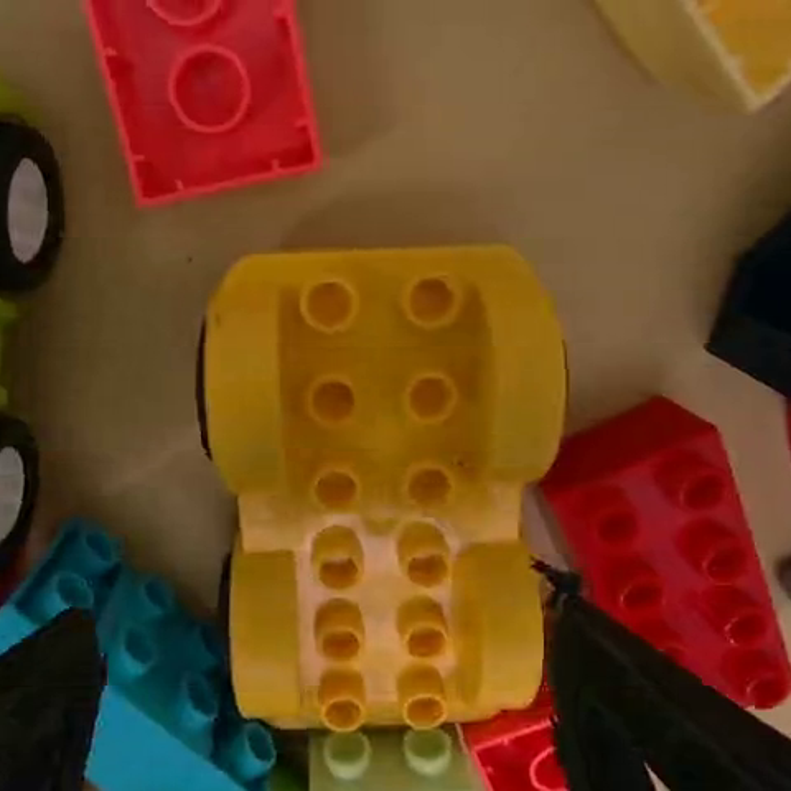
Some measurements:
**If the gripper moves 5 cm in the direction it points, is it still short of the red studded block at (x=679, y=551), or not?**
Nope.

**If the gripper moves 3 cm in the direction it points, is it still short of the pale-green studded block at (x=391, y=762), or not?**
Nope.

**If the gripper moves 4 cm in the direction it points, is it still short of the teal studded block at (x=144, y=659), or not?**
Nope.

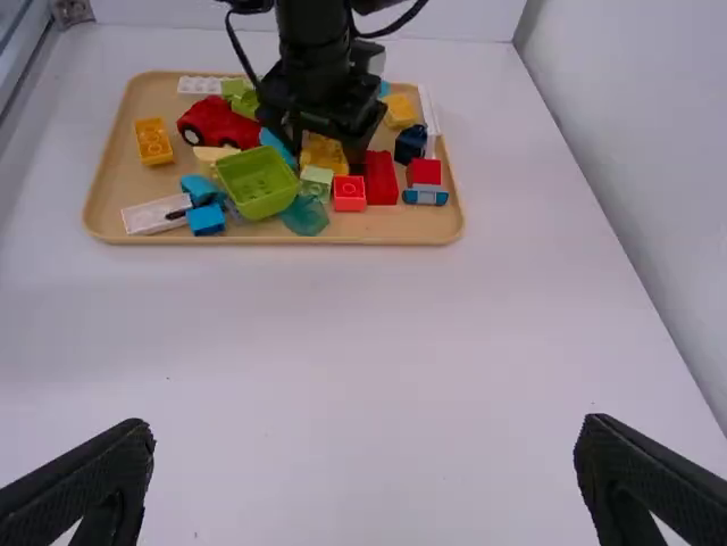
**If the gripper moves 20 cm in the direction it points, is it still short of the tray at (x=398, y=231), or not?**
Yep.

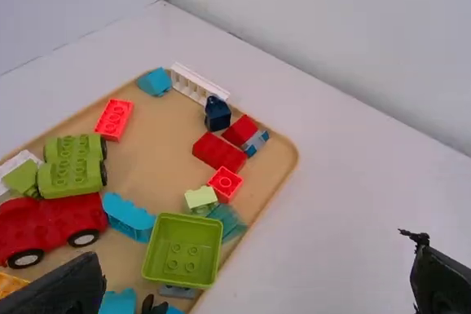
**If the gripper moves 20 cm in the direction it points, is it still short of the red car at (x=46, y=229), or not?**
Nope.

